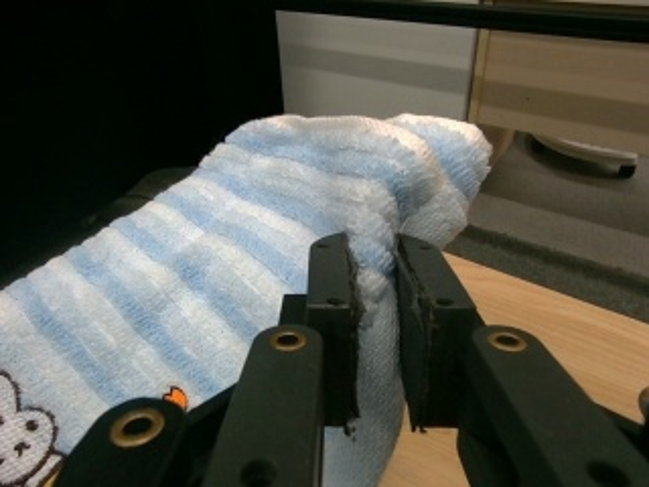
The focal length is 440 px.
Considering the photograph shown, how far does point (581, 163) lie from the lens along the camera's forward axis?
170.1 centimetres

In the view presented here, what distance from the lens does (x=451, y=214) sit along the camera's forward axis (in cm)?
13.9

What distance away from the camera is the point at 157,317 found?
11.7 cm

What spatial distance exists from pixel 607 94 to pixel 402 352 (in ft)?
4.31

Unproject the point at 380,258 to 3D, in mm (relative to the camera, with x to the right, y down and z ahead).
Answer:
(14, 4, 109)

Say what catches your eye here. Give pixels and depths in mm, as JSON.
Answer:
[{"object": "cloth", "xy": [238, 244], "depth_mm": 137}]

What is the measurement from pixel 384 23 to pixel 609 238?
95.9cm

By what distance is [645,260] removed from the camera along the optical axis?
1279 millimetres

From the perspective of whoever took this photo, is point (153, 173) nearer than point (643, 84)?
No

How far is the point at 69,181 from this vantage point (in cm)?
139.7

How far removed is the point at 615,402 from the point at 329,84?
136.2 cm

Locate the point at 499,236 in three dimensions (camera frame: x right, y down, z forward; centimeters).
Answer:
(57.0, -2.3, 142.0)

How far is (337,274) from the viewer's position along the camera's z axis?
3.53 inches

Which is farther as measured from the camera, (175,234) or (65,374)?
(175,234)

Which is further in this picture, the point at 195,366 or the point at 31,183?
the point at 31,183

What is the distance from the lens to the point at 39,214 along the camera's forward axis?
1.36 m

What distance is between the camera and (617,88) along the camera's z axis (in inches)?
43.32

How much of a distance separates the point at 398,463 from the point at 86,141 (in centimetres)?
141.6
